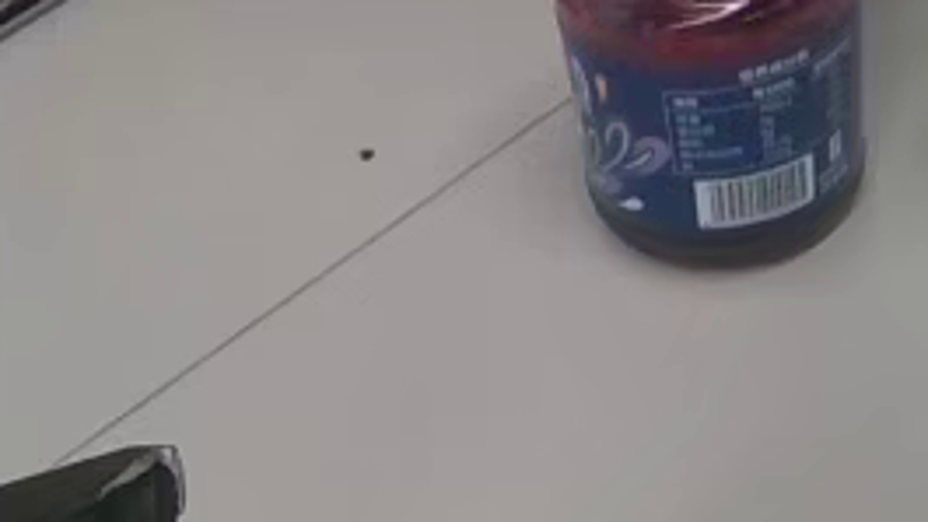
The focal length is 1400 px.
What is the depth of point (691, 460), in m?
0.26
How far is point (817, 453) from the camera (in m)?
0.25
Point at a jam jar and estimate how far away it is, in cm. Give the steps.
Pixel: (709, 26)
Edges: (560, 27), (857, 14)
Span in pixels = √((857 - 560)² + (27 - 14)²) = 297 px
Actual span ≈ 5.4 cm
Depth = focal length × actual span / span in pixels = 1400 × 5.4 / 297 = 25.5 cm
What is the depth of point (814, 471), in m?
0.25
